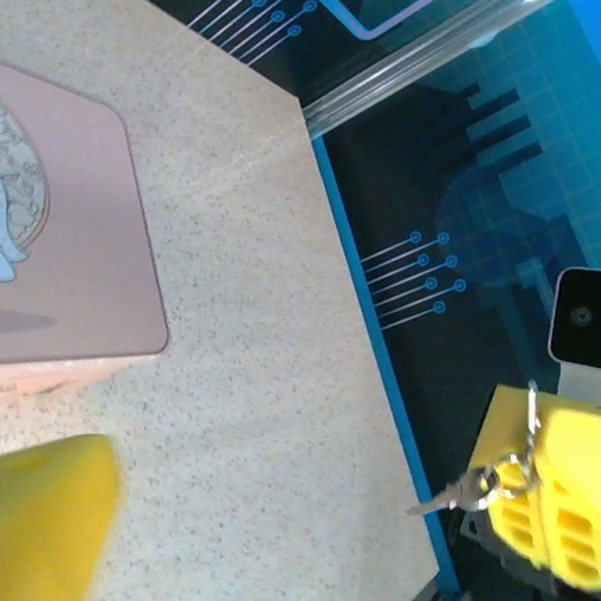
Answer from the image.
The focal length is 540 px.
| fingers to the key at pixel x=473, y=490 forward along the gripper's axis | 41 mm |
| the key at pixel x=473, y=490 left-right offset relative to the gripper | 32 mm to the right |
| required vertical gripper shift to the key at pixel x=473, y=490, wrist frame | 54 mm down |
